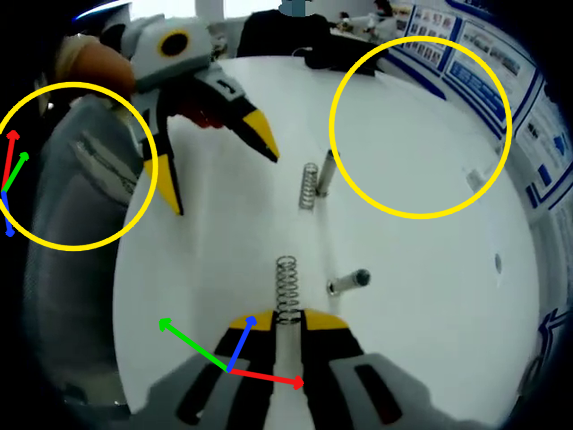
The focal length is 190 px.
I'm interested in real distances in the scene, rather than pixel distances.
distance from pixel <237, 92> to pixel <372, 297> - 228 millimeters
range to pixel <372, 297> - 155 millimeters
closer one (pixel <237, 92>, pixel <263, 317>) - Pixel <263, 317>
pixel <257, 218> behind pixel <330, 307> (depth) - 33 millimeters
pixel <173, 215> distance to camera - 177 millimeters
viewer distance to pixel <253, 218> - 182 millimeters
